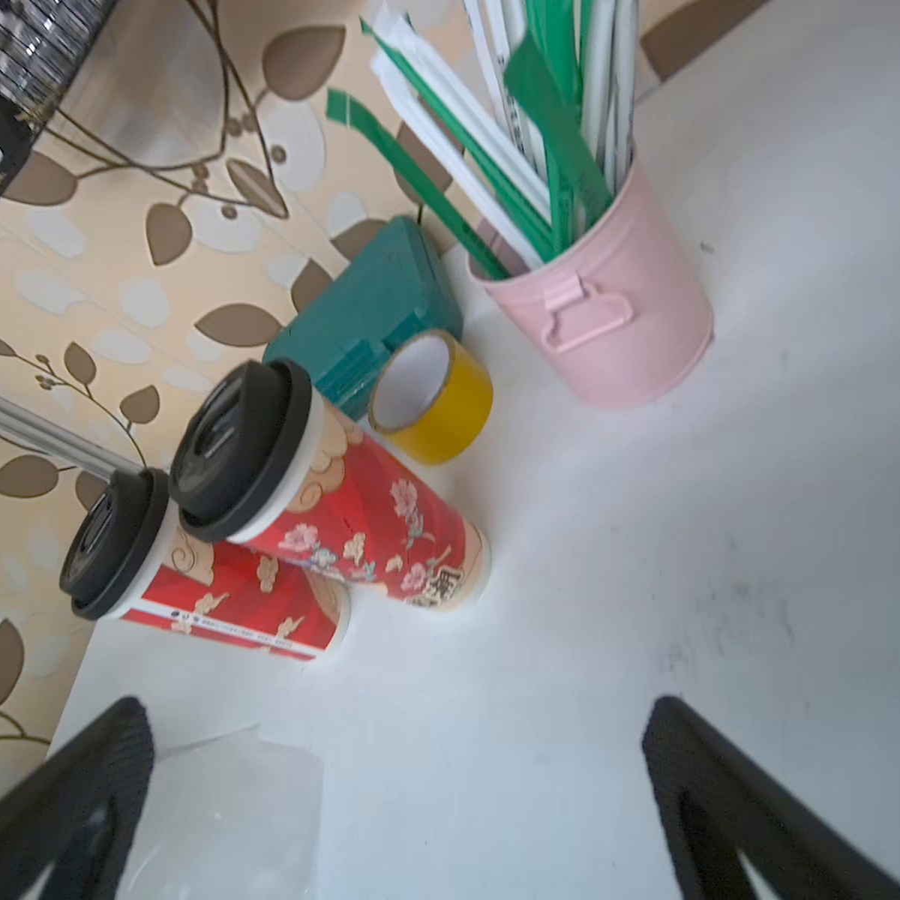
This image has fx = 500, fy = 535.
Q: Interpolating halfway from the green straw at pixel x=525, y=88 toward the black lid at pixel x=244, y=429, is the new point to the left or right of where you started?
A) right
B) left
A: B
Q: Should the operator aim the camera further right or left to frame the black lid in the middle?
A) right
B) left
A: B
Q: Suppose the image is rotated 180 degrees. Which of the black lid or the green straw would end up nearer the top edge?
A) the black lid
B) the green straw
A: A
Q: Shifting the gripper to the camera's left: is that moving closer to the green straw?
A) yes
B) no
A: B
